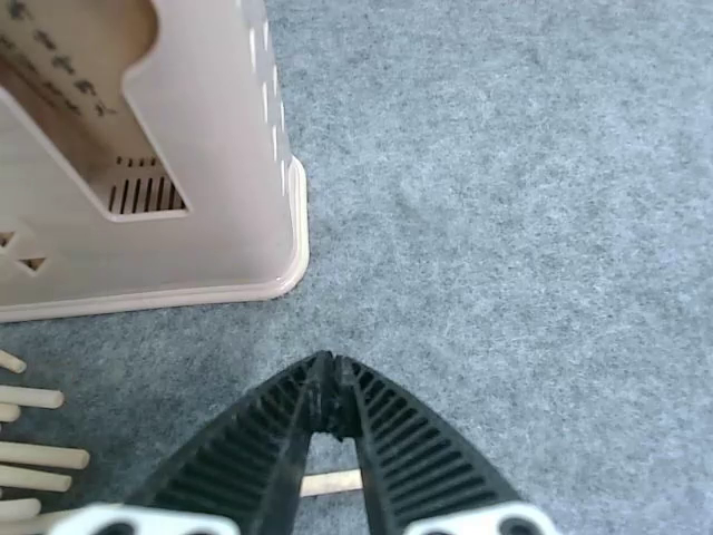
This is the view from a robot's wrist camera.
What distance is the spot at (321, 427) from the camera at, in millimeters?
114 mm
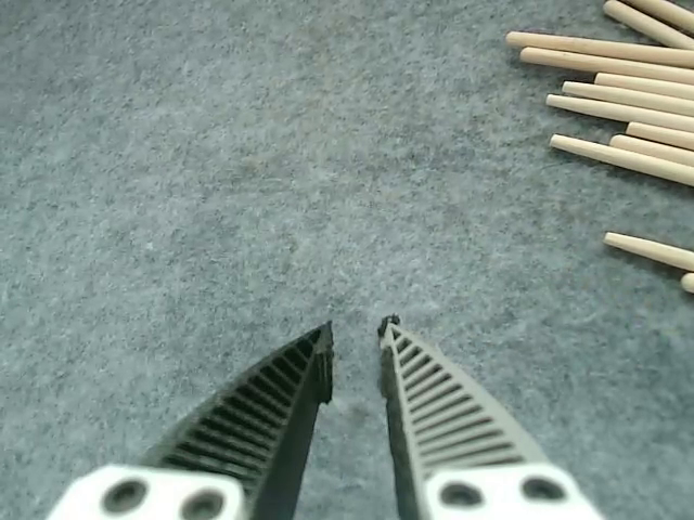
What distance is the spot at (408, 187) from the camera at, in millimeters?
192 mm
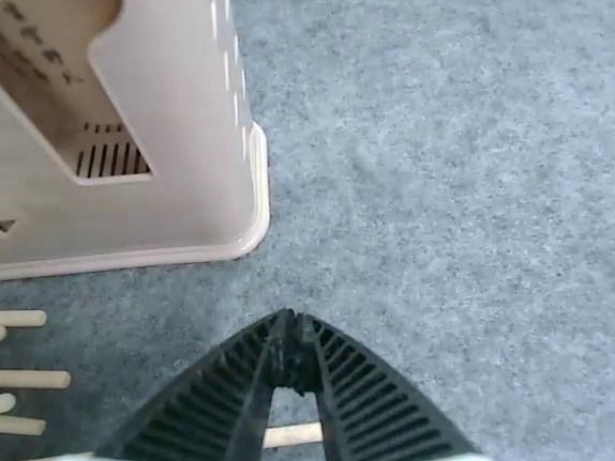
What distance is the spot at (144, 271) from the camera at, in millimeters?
190 mm
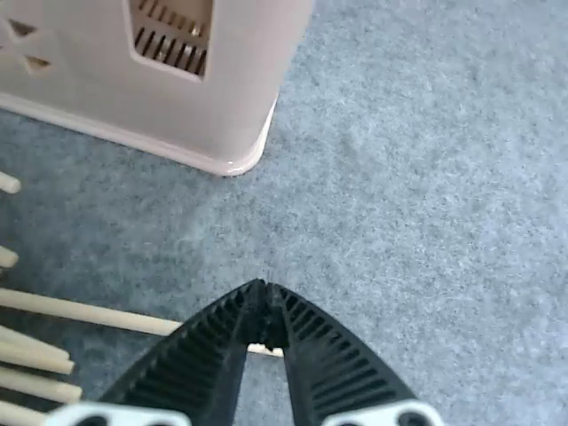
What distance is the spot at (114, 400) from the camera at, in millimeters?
75 mm
